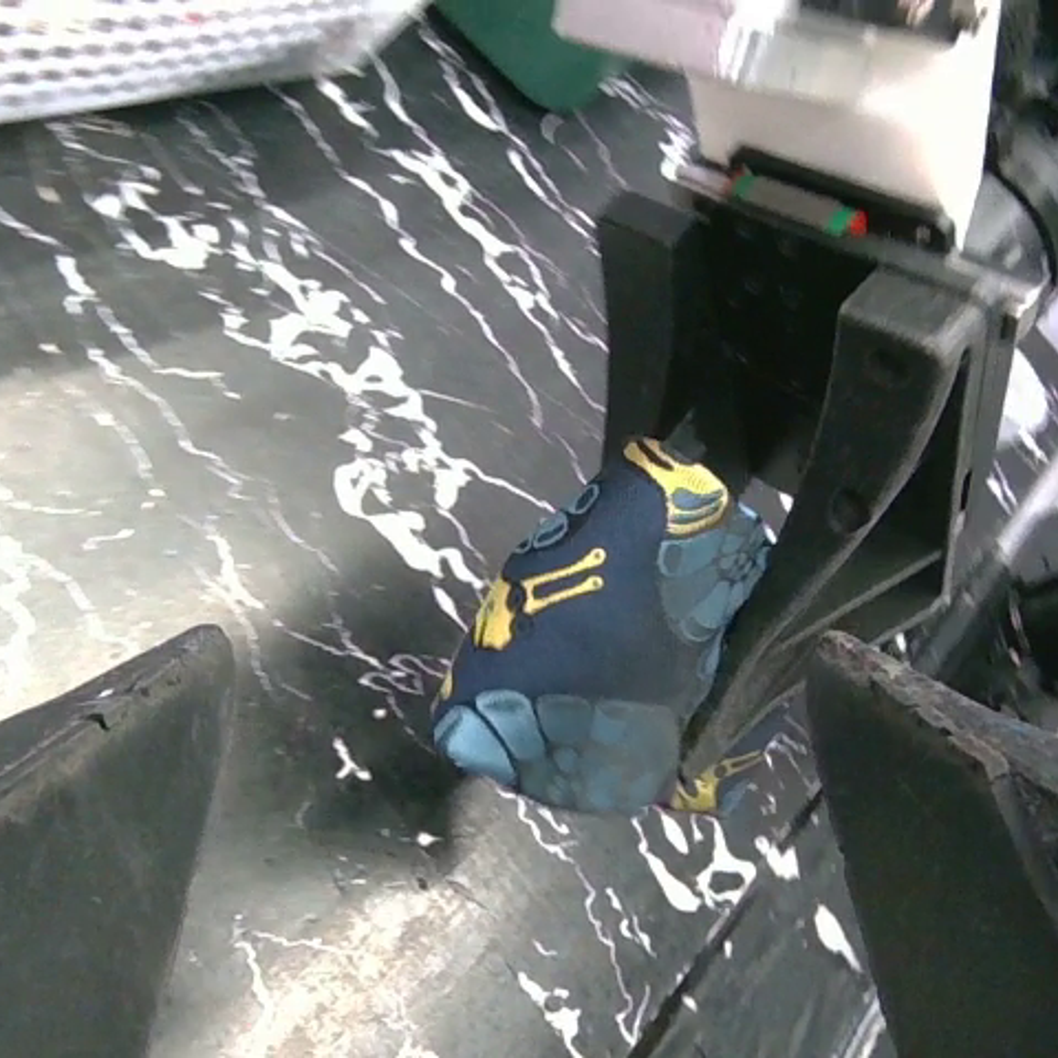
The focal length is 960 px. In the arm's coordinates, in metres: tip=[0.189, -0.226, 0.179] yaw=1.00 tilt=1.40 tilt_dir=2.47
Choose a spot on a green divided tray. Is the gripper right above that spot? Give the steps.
Green divided tray: pixel (560, 71)
Going straight down, the gripper lands at: (237, 833)
Offset right in the image: about 0.095 m
Offset up in the image: about 0.367 m
Image right, in the arm's axes = (cos(yaw), sin(yaw)) = (cos(1.00), sin(1.00)) = (0.540, 0.841)
Image up, in the arm's axes = (-sin(yaw), cos(yaw)) = (-0.841, 0.540)
Move = offset right * image right + offset up * image up = 0.095 * (0.540, 0.841) + 0.367 * (-0.841, 0.540) = (-0.257, 0.278) m
Goal = tip + move = (0.189, -0.226) + (-0.257, 0.278) = (-0.068, 0.052) m
Length of the move = sqrt((-0.257)^2 + 0.278^2) = 0.379 m
Lined up (within 0.02 m)? 0.379 >= 0.02, so no
